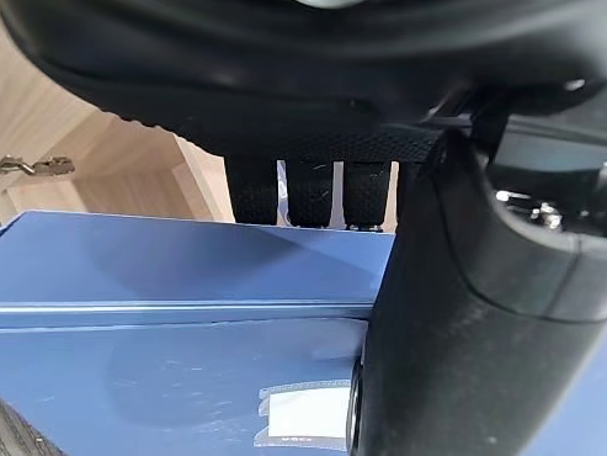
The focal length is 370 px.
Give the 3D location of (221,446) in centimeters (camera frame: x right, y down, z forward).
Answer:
(-3.0, 8.2, 14.4)

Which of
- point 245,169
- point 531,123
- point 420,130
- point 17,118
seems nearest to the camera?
point 531,123

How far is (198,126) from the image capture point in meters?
0.068

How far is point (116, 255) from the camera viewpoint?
11.4 cm

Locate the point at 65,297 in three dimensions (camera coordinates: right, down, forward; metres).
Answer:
(-0.061, 0.018, 0.105)

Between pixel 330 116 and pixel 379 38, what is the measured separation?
1.8 cm

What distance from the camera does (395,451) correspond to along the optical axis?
7.2cm

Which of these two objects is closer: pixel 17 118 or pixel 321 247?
pixel 321 247

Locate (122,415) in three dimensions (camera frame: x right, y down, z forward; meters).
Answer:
(-0.060, 0.063, 0.132)

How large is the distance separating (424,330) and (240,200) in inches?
3.53

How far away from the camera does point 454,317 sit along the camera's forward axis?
5.5 cm

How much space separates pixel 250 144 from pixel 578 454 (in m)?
0.191

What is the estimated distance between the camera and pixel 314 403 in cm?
12.5

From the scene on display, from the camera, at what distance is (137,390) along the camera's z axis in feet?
0.401

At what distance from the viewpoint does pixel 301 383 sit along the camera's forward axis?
11.9 cm

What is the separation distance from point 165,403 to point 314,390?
0.048 metres

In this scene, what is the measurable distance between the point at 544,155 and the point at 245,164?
0.294 feet

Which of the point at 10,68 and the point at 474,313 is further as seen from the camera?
the point at 10,68

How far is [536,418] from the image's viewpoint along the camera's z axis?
5.9cm

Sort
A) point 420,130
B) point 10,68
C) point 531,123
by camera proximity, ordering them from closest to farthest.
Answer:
point 531,123 < point 420,130 < point 10,68

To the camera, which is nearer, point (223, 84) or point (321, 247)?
point (223, 84)

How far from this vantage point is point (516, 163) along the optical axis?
0.052m

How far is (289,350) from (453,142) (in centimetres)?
7.5
